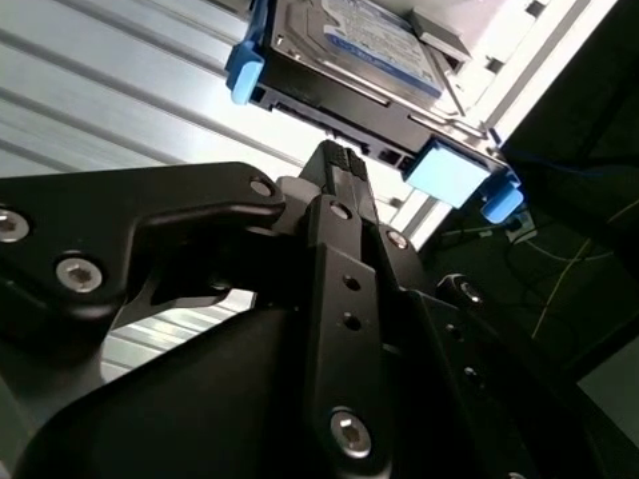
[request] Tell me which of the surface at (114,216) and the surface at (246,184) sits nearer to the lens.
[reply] surface at (114,216)
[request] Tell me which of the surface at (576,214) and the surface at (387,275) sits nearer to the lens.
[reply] surface at (387,275)
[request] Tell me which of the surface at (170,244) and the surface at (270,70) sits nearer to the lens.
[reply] surface at (170,244)
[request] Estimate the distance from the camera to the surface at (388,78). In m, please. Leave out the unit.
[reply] 0.204
